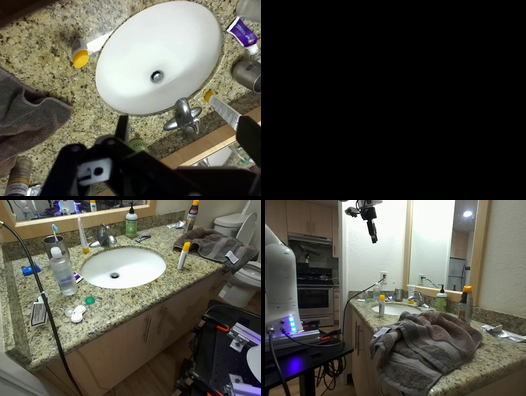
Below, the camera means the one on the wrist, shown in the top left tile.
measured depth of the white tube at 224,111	61.0 cm
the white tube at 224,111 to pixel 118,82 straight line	34.6 cm
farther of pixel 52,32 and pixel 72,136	pixel 72,136
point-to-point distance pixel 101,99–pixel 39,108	16.3 cm
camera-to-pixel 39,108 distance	52.4 cm
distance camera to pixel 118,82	58.8 cm
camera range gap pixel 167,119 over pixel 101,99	10.5 cm
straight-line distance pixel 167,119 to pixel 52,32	44.8 cm
